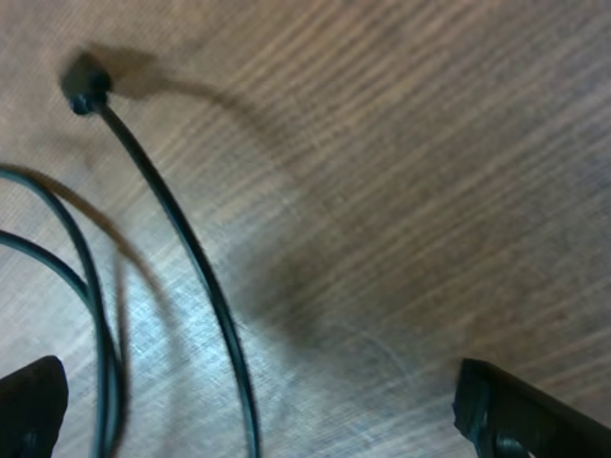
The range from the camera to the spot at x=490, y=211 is 0.100 metres.
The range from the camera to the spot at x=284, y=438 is 0.121 metres.
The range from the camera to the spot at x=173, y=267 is 0.127 metres.
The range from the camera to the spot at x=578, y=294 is 0.097 metres.
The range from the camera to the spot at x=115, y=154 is 0.130 metres.
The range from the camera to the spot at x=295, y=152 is 0.112 metres.
